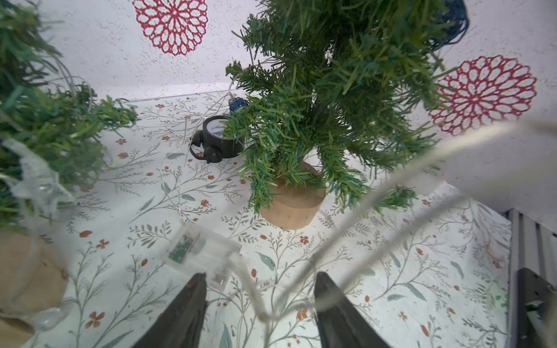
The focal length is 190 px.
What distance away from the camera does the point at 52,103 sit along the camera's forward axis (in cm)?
10.5

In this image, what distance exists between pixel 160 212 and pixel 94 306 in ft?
0.36

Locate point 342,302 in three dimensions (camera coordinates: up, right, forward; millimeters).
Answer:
(-45, 29, 72)

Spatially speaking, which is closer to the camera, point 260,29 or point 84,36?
point 260,29

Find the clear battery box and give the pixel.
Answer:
[199, 250]

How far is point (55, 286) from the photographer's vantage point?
18.0 cm

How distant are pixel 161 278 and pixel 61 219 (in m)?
0.15

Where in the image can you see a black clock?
(219, 139)

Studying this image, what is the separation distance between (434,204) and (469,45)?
0.36 metres

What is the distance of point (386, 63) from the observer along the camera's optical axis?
124mm

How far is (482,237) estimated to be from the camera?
1.236 feet

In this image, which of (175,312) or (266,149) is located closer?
(175,312)

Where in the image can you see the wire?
[349, 223]

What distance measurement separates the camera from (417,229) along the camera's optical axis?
35.5 centimetres

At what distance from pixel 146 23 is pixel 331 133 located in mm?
472

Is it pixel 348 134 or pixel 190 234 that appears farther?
pixel 190 234

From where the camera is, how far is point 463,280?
0.30m

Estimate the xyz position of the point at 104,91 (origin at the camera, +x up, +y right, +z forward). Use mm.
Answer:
(174, -368, 449)

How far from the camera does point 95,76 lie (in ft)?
1.39

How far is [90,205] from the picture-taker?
0.855 feet
